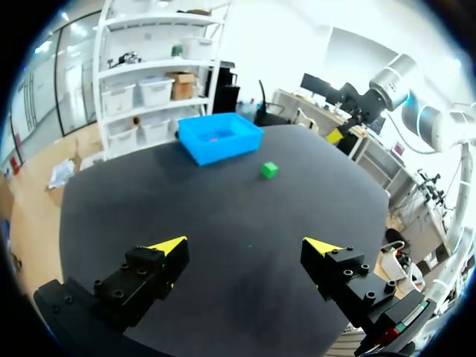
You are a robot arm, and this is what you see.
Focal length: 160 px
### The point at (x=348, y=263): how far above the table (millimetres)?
216

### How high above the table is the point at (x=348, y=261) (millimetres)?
216

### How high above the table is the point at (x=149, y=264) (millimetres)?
190

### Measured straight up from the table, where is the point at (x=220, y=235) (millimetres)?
0

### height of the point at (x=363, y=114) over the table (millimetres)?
265

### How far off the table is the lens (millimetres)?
268

